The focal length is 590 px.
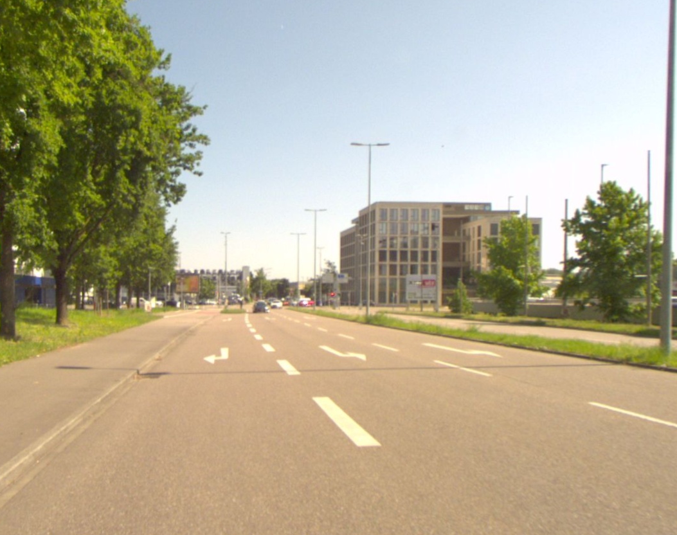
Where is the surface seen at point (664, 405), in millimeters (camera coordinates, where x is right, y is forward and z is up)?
(4698, 9861, -2122)

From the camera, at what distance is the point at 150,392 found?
10.4 meters

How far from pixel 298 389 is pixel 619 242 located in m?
39.4

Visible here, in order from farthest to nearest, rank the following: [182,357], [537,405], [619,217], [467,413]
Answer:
[619,217] → [182,357] → [537,405] → [467,413]

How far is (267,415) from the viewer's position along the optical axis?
836 centimetres

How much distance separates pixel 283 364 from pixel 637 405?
781cm

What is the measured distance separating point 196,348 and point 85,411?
12.6 meters

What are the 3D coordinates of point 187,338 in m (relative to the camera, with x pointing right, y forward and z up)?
(-7.02, 25.43, -3.19)

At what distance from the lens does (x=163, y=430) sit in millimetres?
7285

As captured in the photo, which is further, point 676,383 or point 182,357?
point 182,357

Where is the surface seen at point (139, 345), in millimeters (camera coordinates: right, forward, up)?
(-7184, 19586, -2749)

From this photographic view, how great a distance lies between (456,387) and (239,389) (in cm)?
398

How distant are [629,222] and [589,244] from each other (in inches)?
144

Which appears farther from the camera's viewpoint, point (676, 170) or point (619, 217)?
point (619, 217)

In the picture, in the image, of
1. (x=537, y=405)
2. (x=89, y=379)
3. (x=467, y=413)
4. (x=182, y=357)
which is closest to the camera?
(x=467, y=413)

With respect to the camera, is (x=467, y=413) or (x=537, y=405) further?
(x=537, y=405)

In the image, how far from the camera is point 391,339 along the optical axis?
23.7 meters

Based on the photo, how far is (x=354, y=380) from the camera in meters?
12.1

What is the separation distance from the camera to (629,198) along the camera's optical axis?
47.4 m

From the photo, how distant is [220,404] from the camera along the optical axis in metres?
9.28

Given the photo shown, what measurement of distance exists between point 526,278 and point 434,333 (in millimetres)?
39670

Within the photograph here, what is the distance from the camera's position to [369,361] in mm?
15618

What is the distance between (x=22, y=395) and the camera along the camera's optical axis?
8.87 meters
